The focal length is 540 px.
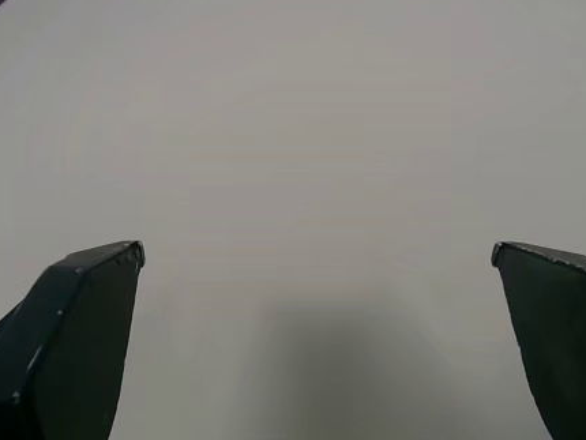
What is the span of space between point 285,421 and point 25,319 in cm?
6.6

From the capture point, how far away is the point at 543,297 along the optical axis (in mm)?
87

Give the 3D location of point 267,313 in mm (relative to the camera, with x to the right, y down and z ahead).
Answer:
(-6, 23, 135)

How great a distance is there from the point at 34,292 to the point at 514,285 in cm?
7.9

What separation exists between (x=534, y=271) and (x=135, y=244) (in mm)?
71

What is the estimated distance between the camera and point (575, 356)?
0.08 m

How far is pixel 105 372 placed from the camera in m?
0.08

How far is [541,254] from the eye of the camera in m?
0.09

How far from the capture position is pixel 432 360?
0.378 feet

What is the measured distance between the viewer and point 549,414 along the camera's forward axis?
8.4 cm

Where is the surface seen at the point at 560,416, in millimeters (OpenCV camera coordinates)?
(40, 29, 81)

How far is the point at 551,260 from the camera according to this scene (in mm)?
85

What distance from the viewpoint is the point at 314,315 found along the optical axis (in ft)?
0.43

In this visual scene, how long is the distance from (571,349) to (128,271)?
0.237ft

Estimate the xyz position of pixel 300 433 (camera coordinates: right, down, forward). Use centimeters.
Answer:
(0.1, 4.4, 11.1)

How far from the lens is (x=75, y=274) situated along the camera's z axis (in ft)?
0.24

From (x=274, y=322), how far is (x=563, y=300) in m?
0.07
